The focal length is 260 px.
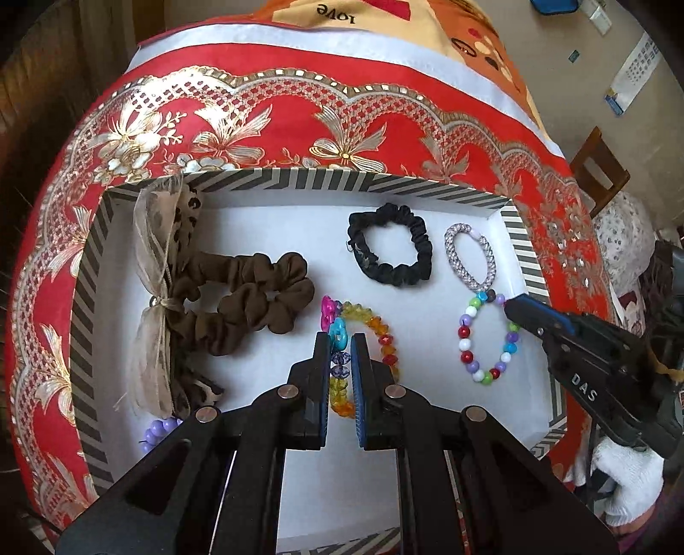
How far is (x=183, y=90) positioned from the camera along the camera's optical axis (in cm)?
17.0

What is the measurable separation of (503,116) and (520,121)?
1.73 inches

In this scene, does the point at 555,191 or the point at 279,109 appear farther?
the point at 555,191

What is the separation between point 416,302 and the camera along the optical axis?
176mm

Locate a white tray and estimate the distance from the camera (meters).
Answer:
(521, 238), 0.196 meters

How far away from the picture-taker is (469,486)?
4.5cm

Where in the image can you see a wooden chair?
(603,170)

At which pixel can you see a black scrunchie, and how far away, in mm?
[391, 250], 185 mm

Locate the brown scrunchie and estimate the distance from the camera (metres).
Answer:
(252,308), 0.131 metres

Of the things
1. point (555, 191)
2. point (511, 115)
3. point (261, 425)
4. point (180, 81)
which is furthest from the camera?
point (555, 191)

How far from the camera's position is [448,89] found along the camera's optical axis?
0.770ft

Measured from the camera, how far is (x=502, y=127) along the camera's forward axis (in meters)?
0.264

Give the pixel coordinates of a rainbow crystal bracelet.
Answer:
(376, 328)

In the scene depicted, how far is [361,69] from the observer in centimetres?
21.1

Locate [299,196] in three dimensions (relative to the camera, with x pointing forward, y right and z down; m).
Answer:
(0.170, -0.026, -0.056)

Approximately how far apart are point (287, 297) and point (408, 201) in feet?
0.394

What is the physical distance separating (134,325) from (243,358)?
0.074m

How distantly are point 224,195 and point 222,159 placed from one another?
5.6cm

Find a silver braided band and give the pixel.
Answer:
[470,260]

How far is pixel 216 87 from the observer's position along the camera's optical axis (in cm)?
17.8

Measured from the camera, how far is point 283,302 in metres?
0.137

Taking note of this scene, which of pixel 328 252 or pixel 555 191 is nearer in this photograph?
pixel 328 252

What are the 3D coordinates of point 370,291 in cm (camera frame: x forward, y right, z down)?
(17.1, 2.0, 0.8)
